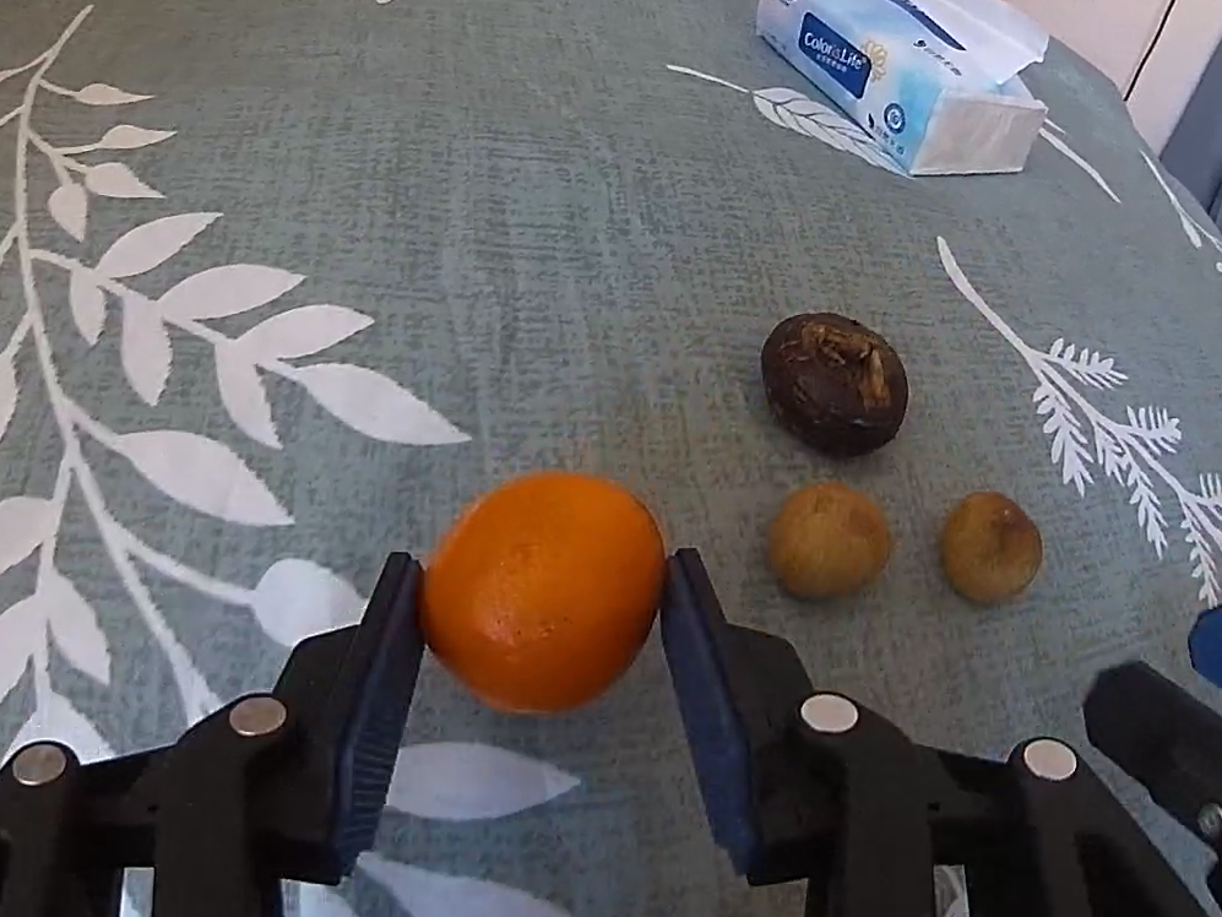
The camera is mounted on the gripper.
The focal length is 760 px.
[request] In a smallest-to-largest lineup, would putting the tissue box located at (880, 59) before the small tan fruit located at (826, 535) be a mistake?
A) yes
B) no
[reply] A
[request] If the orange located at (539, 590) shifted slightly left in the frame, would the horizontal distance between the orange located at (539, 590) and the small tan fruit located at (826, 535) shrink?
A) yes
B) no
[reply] B
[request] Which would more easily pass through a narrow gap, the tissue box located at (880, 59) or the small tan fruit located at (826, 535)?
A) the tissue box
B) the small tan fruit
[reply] B
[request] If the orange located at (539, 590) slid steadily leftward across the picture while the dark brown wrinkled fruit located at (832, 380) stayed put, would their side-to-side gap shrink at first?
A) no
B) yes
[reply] A
